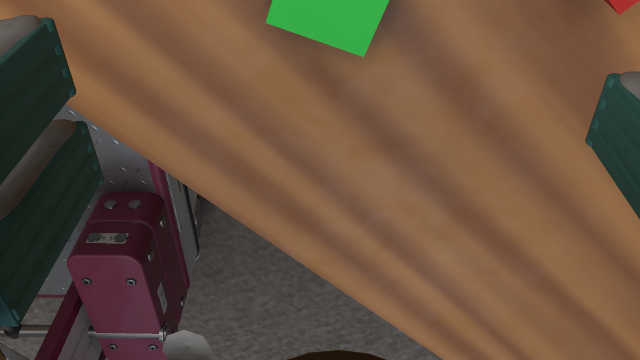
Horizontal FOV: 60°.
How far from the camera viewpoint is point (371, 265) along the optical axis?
340 mm

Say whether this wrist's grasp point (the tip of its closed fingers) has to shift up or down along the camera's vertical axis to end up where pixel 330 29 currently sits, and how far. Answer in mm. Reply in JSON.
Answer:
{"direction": "up", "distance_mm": 45}

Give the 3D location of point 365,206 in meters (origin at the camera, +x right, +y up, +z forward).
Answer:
(0.025, -0.015, 0.311)

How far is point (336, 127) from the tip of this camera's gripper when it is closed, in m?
0.148

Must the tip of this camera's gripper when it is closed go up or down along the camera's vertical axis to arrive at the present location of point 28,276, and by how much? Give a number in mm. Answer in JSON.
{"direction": "down", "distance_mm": 37}

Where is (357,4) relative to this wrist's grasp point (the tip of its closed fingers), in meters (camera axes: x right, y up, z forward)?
(0.011, 0.054, 0.094)

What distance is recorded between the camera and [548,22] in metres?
0.243

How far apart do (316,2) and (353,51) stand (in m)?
0.026

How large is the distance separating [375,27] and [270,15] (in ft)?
0.143

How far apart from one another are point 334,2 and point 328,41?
0.056 ft

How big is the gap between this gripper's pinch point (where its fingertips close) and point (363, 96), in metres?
0.139

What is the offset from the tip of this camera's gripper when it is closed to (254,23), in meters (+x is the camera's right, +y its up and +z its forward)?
(-0.033, 0.052, 0.115)

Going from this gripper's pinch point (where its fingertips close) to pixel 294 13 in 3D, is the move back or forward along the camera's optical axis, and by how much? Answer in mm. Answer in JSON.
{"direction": "forward", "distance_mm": 97}

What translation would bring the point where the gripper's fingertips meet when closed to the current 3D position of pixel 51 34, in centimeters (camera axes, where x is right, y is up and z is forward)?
(-6.0, 1.3, -1.4)

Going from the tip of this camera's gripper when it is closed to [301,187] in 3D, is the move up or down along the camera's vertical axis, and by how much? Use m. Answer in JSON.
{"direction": "down", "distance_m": 0.022}

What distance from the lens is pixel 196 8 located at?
9.54 inches

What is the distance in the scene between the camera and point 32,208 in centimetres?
11.3

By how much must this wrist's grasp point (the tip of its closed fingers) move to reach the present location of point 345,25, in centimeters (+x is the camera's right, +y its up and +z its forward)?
(0.7, 4.7, 10.0)

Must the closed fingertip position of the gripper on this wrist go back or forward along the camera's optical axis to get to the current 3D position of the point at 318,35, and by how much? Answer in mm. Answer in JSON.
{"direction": "forward", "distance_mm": 103}

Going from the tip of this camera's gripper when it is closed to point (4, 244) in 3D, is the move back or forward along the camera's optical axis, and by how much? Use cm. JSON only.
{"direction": "back", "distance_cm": 2.8}
